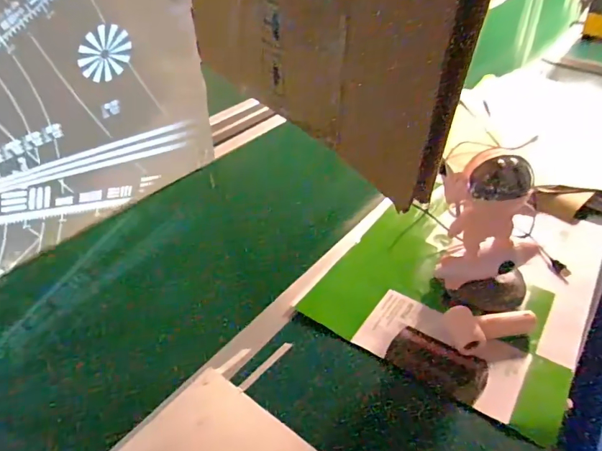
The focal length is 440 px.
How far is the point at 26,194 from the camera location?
2.322ft

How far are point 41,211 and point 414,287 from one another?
0.63 meters

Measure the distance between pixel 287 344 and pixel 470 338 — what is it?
0.25 metres

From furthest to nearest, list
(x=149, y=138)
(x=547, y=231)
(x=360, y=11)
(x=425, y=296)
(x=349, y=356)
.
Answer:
1. (x=149, y=138)
2. (x=547, y=231)
3. (x=425, y=296)
4. (x=349, y=356)
5. (x=360, y=11)

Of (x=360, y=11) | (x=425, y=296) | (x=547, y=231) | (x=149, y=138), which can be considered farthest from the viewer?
(x=149, y=138)

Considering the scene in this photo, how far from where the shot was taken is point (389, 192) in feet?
1.77

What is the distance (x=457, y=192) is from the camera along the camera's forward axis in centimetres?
58.4

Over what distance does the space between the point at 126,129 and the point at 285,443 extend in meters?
0.61

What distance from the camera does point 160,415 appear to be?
20.70 inches

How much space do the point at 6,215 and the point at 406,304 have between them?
0.64 metres

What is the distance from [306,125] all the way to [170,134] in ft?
1.19

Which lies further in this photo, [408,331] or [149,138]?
[149,138]

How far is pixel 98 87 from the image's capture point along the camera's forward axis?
0.74 m

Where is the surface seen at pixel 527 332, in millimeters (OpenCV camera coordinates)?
(309, 146, 597)

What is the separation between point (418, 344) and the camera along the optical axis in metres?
0.58

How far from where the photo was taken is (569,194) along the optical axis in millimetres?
777

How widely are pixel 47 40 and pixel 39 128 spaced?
0.13 metres

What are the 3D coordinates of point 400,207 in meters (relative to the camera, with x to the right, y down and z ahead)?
(0.119, -0.021, 0.526)

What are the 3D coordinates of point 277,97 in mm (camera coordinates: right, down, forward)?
(-37, -202, 689)

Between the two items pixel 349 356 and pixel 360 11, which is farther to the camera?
pixel 349 356

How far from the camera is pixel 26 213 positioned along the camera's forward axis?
0.72 m

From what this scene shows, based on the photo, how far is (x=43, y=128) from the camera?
0.69 meters

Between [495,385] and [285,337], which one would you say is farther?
[285,337]
